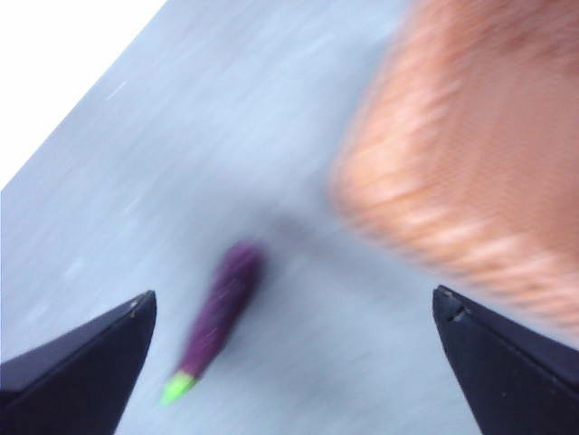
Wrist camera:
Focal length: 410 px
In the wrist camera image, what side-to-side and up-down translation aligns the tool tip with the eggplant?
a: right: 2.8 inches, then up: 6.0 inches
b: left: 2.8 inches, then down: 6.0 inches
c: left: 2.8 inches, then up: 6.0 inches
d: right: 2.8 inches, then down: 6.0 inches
b
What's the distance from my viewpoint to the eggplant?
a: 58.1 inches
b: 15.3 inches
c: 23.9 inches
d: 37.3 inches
b
